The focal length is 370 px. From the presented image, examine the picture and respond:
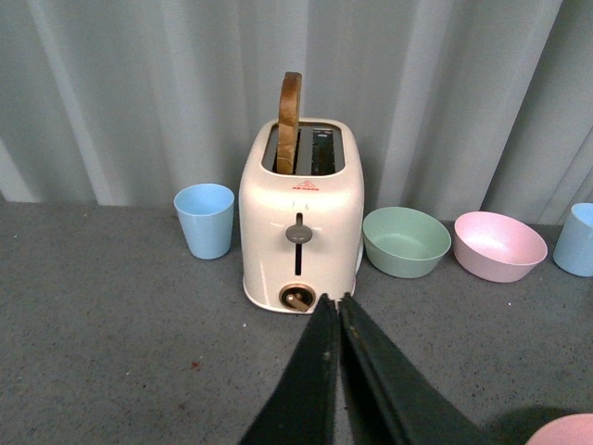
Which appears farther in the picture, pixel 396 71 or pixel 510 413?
pixel 396 71

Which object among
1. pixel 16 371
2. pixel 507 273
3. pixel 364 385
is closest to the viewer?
pixel 364 385

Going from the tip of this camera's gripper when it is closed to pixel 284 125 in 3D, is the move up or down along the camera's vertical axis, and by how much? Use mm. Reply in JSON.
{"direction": "up", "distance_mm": 128}

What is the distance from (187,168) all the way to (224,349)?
0.978ft

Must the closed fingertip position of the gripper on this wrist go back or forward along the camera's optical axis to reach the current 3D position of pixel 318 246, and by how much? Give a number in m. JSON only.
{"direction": "forward", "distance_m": 0.259}

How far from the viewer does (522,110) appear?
0.536m

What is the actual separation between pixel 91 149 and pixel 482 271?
0.594 m

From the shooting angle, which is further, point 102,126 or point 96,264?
point 102,126

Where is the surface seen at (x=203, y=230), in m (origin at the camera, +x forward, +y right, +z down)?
(0.482, -0.121, 0.003)

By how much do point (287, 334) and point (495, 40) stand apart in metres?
0.438

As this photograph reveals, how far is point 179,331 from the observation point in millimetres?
420

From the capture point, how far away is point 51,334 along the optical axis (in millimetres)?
410

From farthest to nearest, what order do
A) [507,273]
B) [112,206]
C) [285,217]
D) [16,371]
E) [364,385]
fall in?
[112,206] > [507,273] > [16,371] > [285,217] > [364,385]

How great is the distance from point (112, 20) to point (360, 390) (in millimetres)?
563

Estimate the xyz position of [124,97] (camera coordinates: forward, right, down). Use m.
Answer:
(0.540, -0.252, -0.191)

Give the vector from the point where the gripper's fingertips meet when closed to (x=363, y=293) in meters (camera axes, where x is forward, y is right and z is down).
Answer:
(0.377, 0.079, 0.063)

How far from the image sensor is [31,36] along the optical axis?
1.587ft

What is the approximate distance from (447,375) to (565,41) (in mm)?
440

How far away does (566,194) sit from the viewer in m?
0.579

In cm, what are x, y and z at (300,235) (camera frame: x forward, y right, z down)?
(32.7, 0.4, 0.6)

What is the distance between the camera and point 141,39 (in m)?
0.486

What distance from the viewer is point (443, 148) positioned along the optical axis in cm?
56.8

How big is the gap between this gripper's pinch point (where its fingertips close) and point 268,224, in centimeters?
25.5

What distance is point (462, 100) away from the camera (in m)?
0.515

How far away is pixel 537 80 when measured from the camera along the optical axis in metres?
0.506

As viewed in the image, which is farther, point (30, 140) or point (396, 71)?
point (30, 140)

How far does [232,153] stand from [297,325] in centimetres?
29.9
